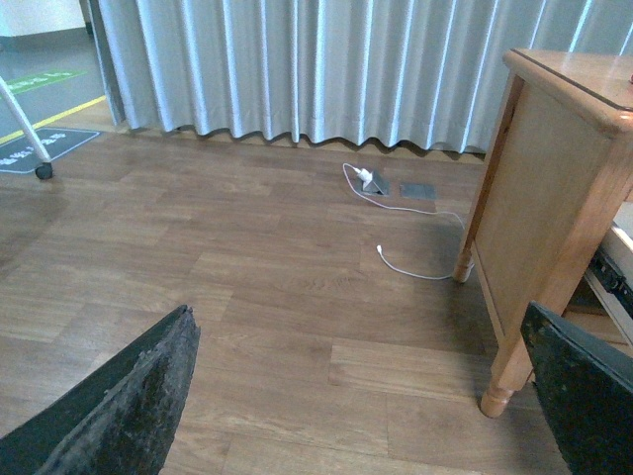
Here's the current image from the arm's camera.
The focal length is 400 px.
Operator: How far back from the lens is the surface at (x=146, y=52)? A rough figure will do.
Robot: 153 cm
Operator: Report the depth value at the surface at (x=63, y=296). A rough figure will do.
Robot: 90 cm
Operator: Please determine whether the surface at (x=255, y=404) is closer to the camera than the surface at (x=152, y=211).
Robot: yes
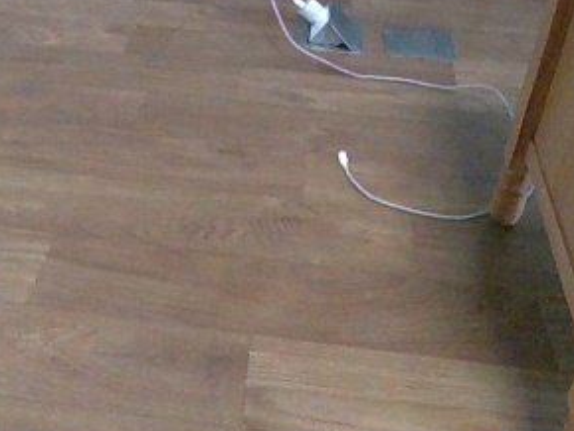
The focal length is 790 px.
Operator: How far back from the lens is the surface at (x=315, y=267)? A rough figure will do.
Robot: 94 cm
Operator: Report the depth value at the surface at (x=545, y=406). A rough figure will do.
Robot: 81 cm
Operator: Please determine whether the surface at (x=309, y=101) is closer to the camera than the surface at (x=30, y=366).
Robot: no
